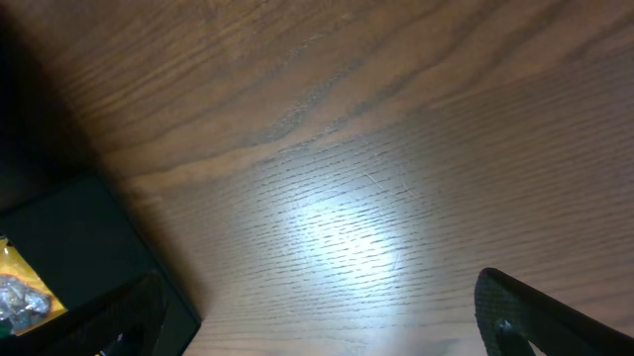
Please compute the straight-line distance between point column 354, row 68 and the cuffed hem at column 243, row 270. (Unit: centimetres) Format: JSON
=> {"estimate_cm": null}
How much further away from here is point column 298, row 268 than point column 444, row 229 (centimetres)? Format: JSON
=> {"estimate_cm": 4.5}
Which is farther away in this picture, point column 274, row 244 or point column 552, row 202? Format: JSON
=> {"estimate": "point column 274, row 244"}
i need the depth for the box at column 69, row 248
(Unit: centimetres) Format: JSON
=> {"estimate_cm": 22.2}
